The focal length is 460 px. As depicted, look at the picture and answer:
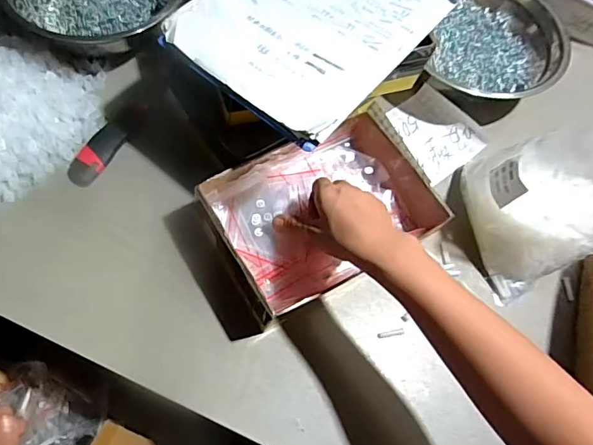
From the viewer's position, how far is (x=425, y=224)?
0.594m

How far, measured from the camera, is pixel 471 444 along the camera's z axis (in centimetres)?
53.4

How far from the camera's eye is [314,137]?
0.455 meters

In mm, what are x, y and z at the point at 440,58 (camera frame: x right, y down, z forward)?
(207, -245, 734)

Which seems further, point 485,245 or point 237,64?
point 485,245

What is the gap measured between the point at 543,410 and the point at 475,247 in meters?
0.286

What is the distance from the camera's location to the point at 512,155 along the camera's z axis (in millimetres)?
598

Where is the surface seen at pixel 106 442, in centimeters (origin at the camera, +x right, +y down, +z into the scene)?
(-22.3, 25.8, 50.8)

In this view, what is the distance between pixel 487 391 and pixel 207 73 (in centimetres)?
38.8

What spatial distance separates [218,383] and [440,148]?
0.446m

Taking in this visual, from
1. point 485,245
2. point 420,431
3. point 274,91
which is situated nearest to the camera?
point 274,91

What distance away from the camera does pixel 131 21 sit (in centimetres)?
65.5

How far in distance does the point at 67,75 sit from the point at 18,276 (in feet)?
0.945

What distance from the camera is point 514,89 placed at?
0.731 metres

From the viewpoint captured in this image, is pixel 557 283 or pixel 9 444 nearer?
pixel 9 444

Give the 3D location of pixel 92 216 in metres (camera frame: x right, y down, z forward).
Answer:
(-0.258, -0.008, 0.546)

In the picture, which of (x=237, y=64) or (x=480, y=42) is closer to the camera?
(x=237, y=64)

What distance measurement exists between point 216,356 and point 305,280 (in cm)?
13.5

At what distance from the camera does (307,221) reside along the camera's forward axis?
0.503 m

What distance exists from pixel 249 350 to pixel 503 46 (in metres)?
0.609

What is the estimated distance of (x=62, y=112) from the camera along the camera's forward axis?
575mm

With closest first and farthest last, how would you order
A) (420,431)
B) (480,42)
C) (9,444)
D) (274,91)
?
(9,444)
(274,91)
(420,431)
(480,42)

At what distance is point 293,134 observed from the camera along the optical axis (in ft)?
1.538
